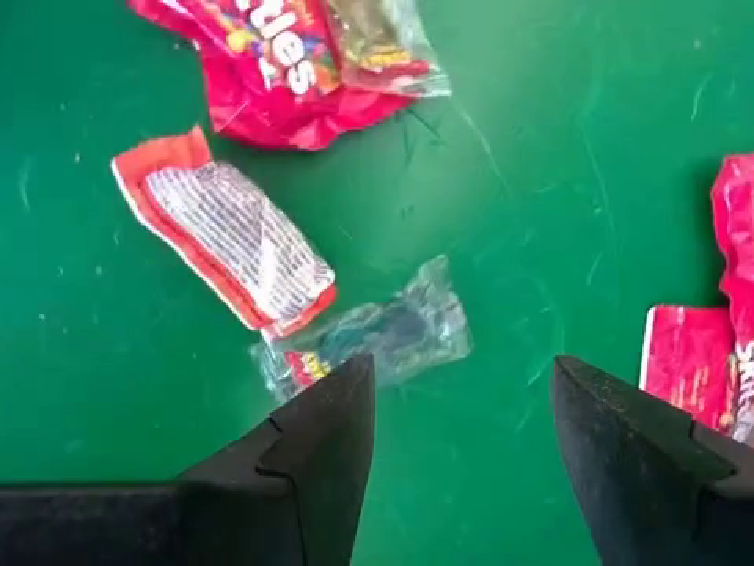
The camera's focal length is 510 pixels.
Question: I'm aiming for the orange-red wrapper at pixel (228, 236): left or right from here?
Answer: Left.

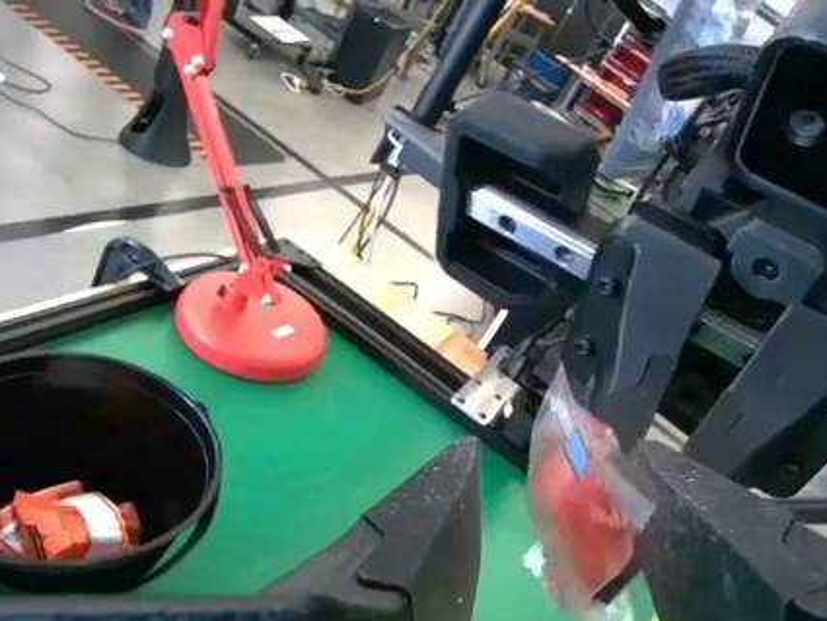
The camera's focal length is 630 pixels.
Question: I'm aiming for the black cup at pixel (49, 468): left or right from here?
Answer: Left.

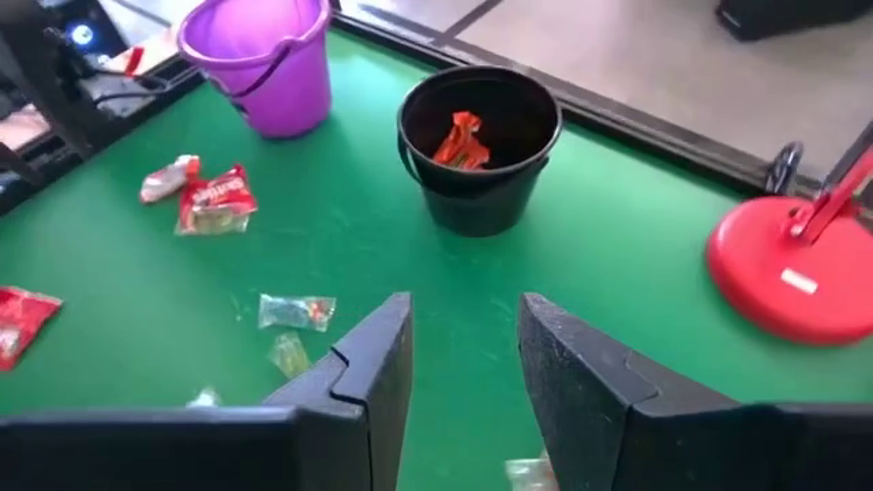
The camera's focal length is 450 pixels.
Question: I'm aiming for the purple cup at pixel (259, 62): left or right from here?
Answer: Left.

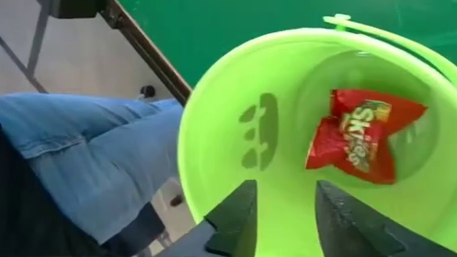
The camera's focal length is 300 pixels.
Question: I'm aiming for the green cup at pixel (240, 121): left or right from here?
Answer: Left.

